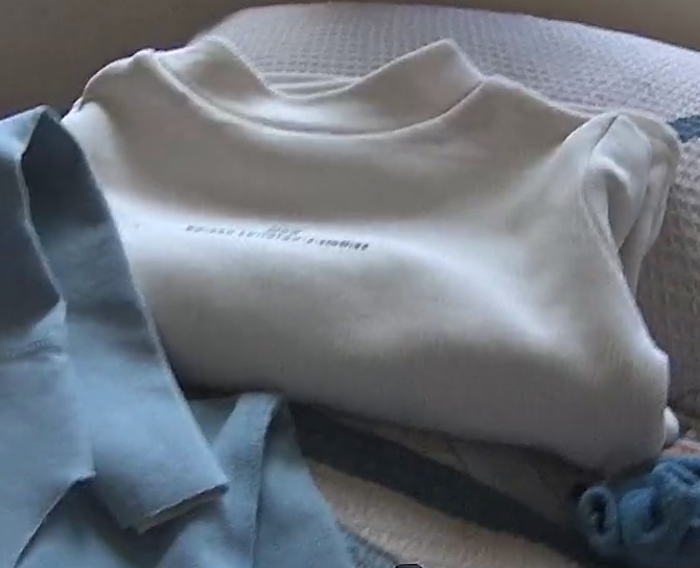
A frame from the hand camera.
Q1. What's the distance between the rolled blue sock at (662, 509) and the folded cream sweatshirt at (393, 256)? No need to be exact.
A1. I get 14 cm.

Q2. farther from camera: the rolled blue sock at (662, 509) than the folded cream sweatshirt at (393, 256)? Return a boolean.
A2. false

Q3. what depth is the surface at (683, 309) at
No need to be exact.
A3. I'd say 35 cm.

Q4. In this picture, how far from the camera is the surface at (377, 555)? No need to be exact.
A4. About 26 cm from the camera.

